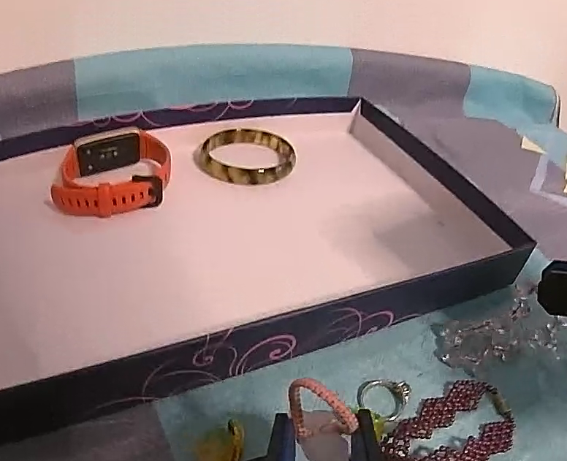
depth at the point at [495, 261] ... 19.9 cm
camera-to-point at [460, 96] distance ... 49.3 cm
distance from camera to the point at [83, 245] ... 21.0 cm
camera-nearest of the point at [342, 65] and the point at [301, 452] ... the point at [301, 452]
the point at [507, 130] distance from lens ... 43.9 cm
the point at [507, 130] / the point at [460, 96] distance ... 7.9 cm
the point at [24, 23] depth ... 28.4 cm
